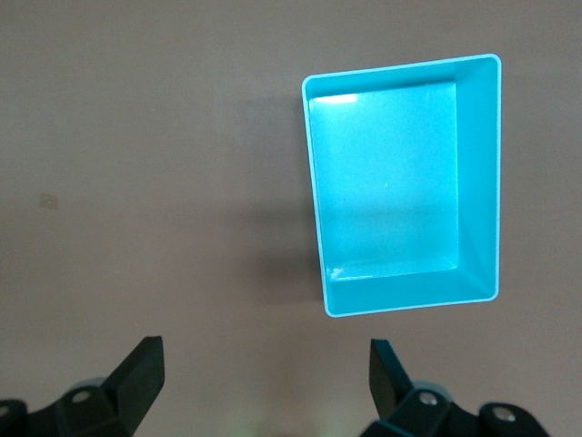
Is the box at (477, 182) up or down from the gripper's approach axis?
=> up
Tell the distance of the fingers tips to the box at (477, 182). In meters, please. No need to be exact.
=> ~0.44 m
